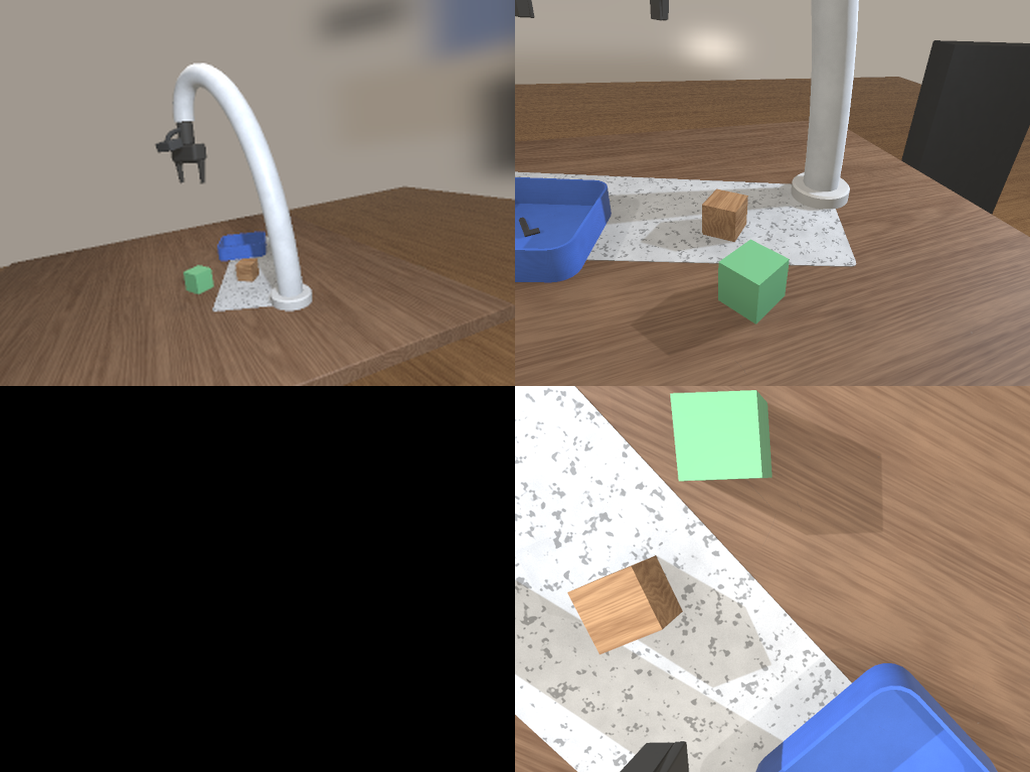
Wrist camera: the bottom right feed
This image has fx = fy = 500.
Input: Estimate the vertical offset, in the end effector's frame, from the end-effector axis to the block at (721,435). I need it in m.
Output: up: 0.079 m
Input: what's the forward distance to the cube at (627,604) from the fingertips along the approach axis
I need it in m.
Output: 0.207 m
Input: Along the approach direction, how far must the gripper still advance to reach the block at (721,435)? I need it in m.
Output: 0.206 m
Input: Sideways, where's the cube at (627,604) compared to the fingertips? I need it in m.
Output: left: 0.149 m
